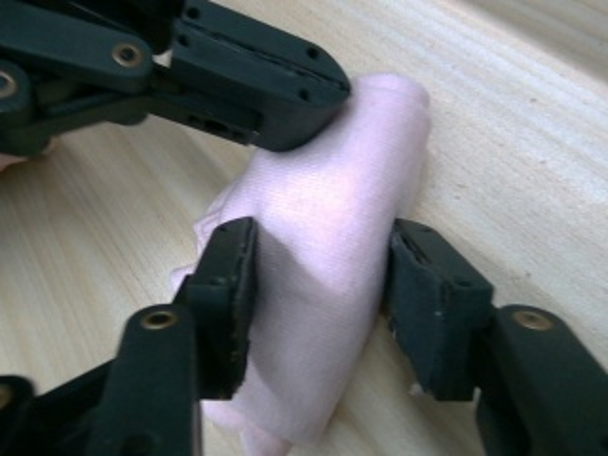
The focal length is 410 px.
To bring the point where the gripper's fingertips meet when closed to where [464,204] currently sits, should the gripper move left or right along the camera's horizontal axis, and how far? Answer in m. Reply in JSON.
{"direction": "right", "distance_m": 0.039}

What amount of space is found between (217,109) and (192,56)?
0.012 m

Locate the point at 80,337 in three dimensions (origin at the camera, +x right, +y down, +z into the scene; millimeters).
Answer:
(-76, 37, 137)

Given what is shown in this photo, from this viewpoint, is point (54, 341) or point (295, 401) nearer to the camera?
point (295, 401)

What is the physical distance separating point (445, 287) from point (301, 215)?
3.2cm

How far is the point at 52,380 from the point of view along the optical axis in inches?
5.37

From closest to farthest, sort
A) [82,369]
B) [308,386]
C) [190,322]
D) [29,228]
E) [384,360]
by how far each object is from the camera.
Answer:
[190,322] < [308,386] < [384,360] < [82,369] < [29,228]

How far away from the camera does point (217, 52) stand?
0.268ft

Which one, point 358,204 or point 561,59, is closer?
point 358,204

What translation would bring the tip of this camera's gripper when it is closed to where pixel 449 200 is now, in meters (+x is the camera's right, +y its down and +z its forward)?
(0.035, -0.014, 0.000)

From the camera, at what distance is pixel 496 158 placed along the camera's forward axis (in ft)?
0.367

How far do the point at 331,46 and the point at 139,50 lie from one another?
75mm

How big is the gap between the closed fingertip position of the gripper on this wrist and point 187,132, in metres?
0.069

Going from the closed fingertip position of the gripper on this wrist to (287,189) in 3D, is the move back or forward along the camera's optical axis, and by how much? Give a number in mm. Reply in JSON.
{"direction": "back", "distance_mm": 25}

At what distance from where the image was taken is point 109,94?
0.262 feet

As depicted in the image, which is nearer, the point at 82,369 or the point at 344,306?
the point at 344,306

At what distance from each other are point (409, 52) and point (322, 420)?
0.106 m

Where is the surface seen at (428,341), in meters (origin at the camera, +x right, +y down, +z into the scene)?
(0.021, 0.019, 0.070)

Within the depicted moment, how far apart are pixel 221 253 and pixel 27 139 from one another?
4.3 cm

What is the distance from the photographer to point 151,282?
0.441 ft

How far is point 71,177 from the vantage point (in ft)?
0.511

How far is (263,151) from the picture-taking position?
3.85 inches

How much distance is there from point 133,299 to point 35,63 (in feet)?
0.274

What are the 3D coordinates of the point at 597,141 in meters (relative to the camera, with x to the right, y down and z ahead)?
(0.073, -0.022, 0.106)

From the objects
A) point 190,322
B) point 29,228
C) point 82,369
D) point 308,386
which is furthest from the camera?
point 29,228

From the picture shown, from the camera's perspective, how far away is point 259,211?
0.091 meters

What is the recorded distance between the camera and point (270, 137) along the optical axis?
9.0cm
